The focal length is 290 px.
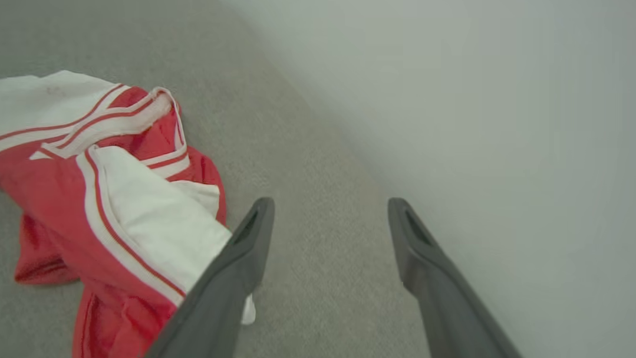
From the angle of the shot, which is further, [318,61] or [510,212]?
[318,61]

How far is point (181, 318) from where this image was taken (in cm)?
6.3

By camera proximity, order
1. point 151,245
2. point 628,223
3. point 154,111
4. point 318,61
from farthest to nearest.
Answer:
point 318,61, point 628,223, point 154,111, point 151,245

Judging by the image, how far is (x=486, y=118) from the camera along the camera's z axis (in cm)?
42.2

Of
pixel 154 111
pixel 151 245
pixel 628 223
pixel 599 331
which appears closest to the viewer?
pixel 151 245

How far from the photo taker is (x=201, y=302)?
0.220 ft

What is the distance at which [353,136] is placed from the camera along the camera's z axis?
0.610 meters

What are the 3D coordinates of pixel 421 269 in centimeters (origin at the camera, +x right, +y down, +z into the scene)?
(2.9, 2.5, 7.7)

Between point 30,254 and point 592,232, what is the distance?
1.984ft

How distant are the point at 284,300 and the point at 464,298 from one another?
214 mm

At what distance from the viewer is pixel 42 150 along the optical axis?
0.210 meters

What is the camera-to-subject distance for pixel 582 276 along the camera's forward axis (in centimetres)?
40.1

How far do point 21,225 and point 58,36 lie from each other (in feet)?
0.750

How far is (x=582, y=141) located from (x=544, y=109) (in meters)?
0.061

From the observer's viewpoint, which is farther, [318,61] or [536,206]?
[318,61]

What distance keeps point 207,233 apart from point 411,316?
23.0 cm

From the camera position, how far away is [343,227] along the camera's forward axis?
0.324 meters

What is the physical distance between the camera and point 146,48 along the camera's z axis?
0.349 metres

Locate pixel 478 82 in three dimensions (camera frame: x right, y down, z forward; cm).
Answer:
(23.3, -14.0, 41.4)

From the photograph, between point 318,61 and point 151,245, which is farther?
point 318,61

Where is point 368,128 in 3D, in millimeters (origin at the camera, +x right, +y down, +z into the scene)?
(101, -101, 580)

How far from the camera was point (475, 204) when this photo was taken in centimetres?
48.0

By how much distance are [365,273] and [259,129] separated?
0.207 meters
